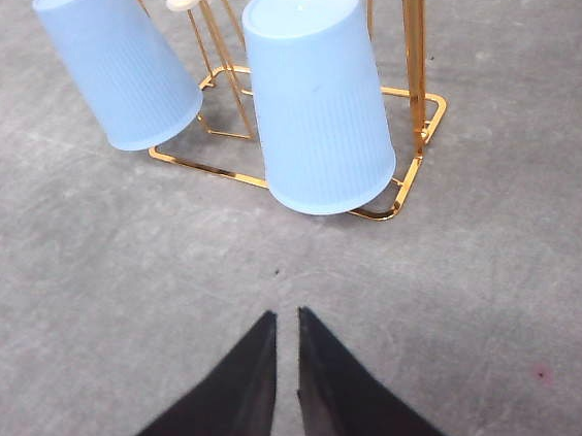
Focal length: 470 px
[request] I want to know how far the point at x=156, y=235 is from the camera. [inches] Leave out the unit.
[reply] 13.8
[request] What is the direct line distance between the point at x=562, y=344 and the point at x=156, y=235 (inches)? Leave out the unit.
[reply] 10.6
[request] what is distance between the point at x=401, y=297 and the point at x=406, y=232
[inches] Leave out the unit.
[reply] 1.9
[request] Estimate the distance between the camera and the point at x=239, y=181. [inches] Leave out the unit.
[reply] 14.4
[request] From where the camera stands, is the point at x=414, y=26 or the point at x=406, y=232 closer?
[reply] point at x=414, y=26
[request] Would the point at x=562, y=344 be more than 5 inches from the camera in this shot?
[reply] Yes.
[request] How far does the point at x=384, y=354 lie from the point of view of this shot (inches)? Leave out the unit.
[reply] 10.3
[request] If I'm looking through this camera, how far away is the point at x=401, y=297 (inches)? Leave out the unit.
[reply] 11.0
